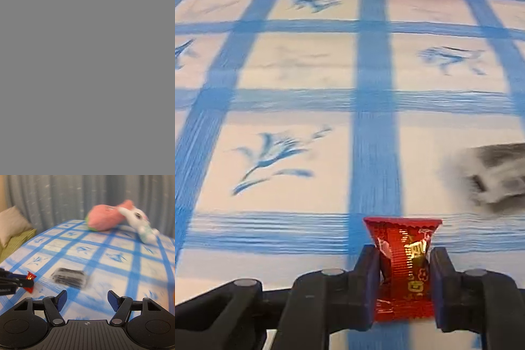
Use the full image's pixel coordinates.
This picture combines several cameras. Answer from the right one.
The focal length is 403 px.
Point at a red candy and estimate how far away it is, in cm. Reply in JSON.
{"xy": [404, 266], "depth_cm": 15.2}
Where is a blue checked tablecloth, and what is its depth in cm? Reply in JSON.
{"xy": [310, 162], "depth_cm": 22.7}
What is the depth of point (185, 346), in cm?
6.0
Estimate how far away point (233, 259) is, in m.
0.177
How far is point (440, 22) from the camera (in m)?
0.365
